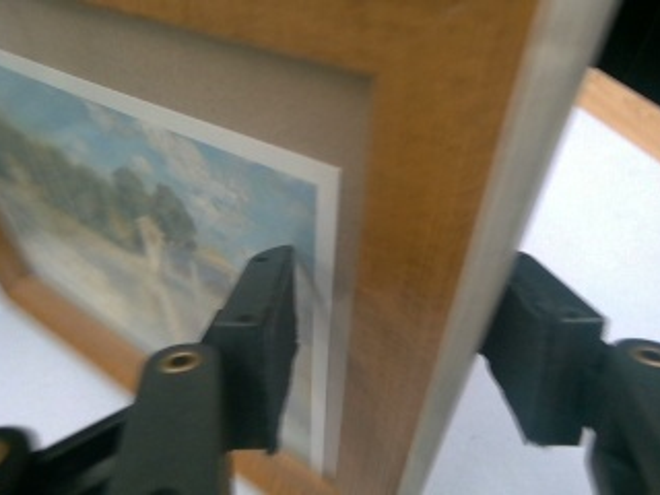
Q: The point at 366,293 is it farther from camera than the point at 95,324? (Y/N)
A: N.
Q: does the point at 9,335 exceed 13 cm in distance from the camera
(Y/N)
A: Y.
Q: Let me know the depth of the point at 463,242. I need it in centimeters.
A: 6.5 cm.
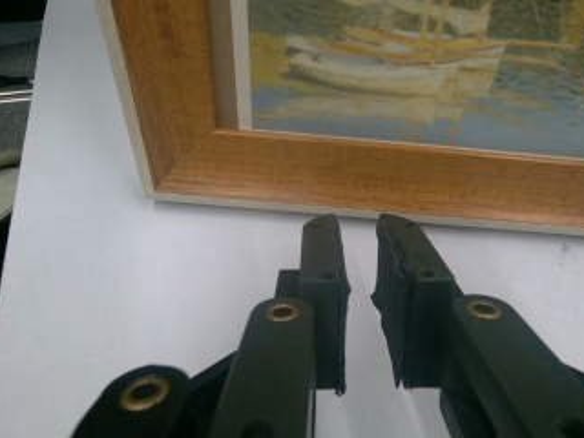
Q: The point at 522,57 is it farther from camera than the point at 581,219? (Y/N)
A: N.
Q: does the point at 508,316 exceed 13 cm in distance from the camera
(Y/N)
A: N.
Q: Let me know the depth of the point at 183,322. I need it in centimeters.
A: 13.2 cm.
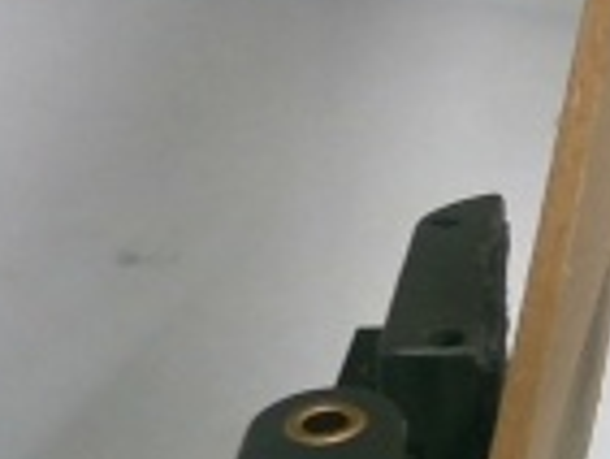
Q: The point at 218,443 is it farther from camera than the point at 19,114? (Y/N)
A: N.
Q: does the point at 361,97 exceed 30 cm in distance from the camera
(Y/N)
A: N.
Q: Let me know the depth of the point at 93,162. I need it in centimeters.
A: 19.2 cm.
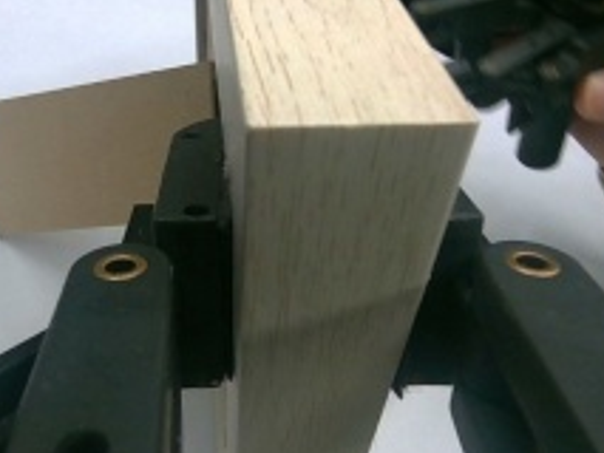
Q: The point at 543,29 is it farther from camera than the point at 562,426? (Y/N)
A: Y.
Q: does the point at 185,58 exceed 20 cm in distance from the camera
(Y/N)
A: Y.
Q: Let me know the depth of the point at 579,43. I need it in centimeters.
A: 25.9 cm.
